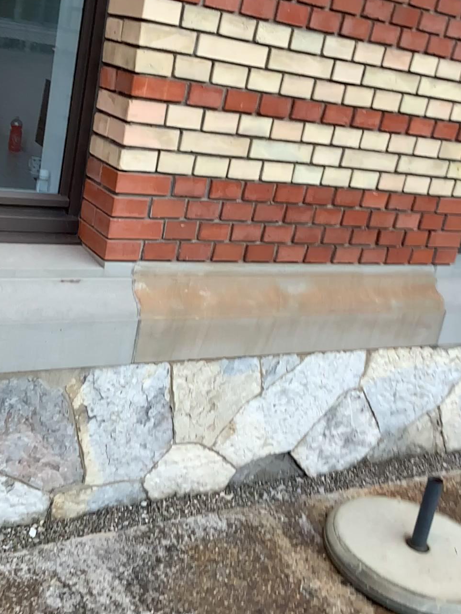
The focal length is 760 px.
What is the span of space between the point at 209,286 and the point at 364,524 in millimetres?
994

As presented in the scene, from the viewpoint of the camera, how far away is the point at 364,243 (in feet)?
9.30

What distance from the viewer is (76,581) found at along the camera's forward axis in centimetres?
223

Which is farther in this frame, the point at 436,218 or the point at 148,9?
the point at 436,218

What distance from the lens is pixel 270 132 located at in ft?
7.98

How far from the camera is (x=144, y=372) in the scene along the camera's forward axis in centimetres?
242

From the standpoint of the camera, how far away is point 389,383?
309cm

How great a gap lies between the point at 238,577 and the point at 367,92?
5.31ft

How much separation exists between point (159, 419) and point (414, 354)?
3.72 feet

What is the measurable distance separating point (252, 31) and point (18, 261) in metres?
0.99

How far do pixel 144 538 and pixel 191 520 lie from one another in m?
0.20

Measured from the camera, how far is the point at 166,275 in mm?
2429

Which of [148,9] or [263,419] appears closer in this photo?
[148,9]

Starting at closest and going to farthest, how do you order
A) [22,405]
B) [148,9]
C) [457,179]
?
[148,9]
[22,405]
[457,179]

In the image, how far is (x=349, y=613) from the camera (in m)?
2.38

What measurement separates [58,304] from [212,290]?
0.54 meters

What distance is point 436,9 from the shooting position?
8.50 ft

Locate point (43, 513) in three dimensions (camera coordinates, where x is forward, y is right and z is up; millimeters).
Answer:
(2414, -582, -640)

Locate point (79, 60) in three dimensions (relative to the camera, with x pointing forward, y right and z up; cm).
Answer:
(231, -47, 77)

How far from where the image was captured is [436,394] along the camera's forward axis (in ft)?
10.7

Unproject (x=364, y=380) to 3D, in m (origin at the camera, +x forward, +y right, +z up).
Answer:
(3.00, 0.51, -0.28)

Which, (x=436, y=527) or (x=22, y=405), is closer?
(x=22, y=405)

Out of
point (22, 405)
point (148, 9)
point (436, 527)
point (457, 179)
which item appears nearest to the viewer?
point (148, 9)
